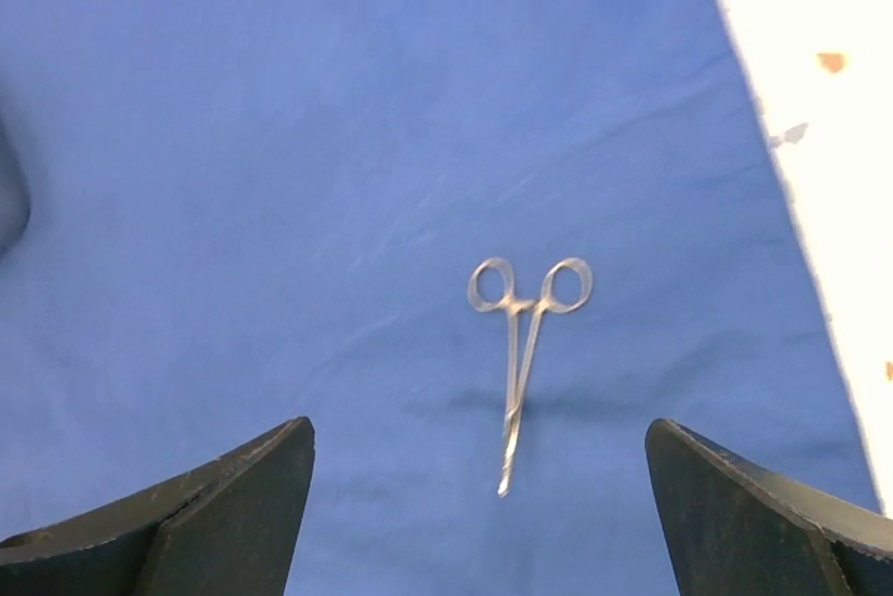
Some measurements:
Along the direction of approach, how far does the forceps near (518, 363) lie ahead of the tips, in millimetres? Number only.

120

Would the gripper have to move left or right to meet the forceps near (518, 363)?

right

